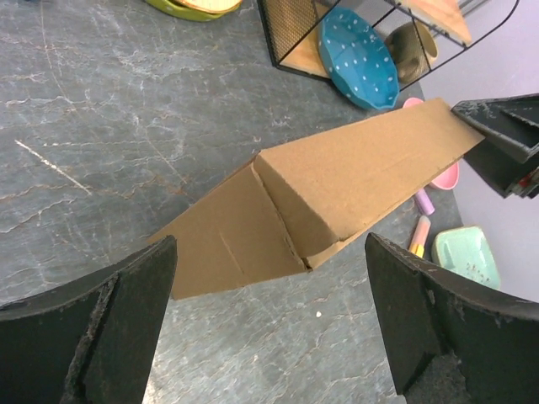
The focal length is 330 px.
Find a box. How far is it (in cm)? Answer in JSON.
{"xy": [307, 195], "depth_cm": 15.2}
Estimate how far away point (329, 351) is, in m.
0.384
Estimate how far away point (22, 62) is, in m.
0.278
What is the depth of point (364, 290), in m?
0.451
